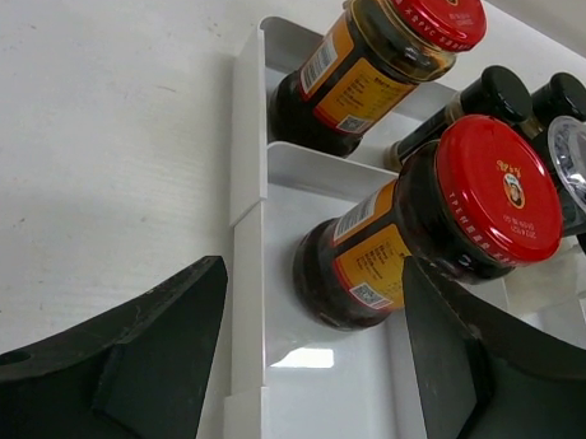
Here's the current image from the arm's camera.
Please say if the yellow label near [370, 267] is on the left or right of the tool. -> right
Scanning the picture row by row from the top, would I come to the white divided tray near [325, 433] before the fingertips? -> no
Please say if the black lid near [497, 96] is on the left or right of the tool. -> right
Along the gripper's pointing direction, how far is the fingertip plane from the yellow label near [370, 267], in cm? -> around 4.6 cm
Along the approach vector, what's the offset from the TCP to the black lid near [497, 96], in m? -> around 0.158 m
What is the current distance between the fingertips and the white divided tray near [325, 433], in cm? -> around 14.9 cm
